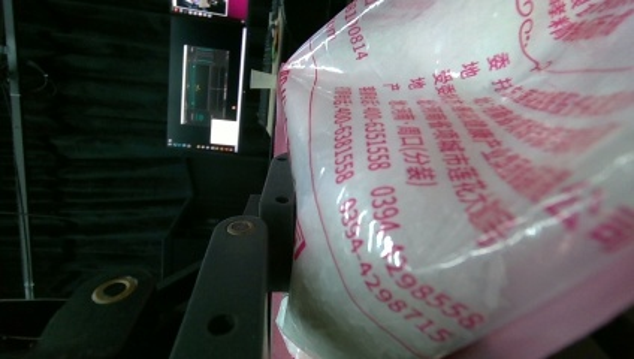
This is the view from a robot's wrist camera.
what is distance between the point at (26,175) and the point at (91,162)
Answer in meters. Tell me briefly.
About 0.44 m, straight-line.
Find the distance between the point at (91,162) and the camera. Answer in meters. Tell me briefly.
It's roughly 2.26 m from the lens.
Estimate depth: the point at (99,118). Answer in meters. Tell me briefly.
I'd say 2.21 m.
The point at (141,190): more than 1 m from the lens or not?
yes
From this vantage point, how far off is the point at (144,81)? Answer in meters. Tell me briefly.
Depth: 2.21 m.
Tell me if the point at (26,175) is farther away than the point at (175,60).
yes
